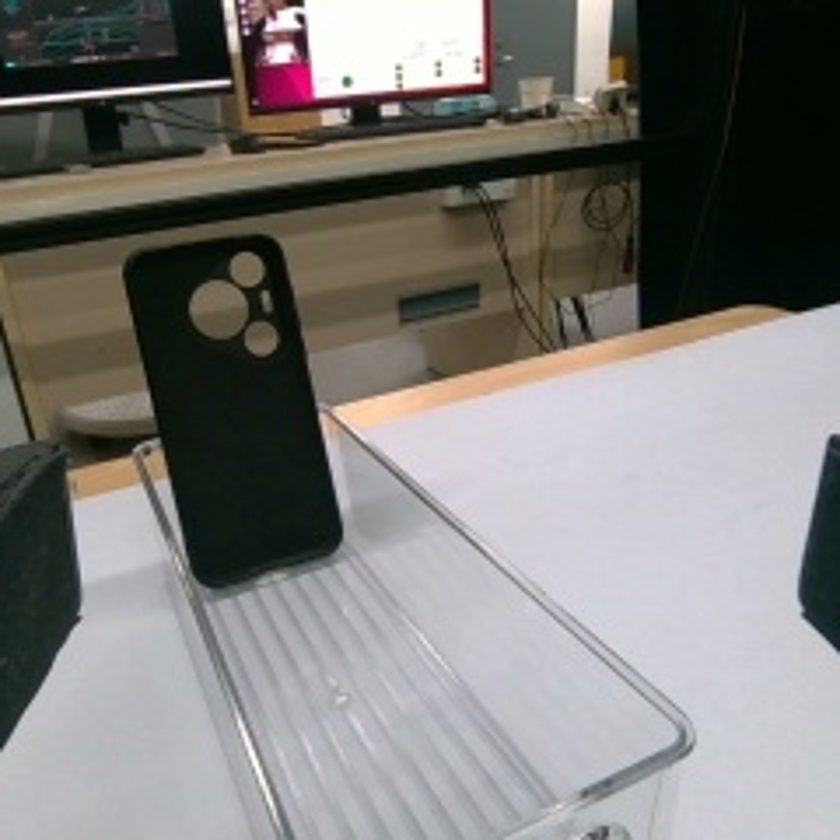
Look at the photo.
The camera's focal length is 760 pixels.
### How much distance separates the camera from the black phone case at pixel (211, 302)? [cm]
38.0 cm

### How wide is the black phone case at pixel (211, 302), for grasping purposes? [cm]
7.6 cm

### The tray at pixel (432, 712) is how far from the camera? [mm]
289 mm

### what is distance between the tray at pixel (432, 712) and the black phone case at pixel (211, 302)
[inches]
8.6 in

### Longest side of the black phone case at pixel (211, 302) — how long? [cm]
16.3 cm

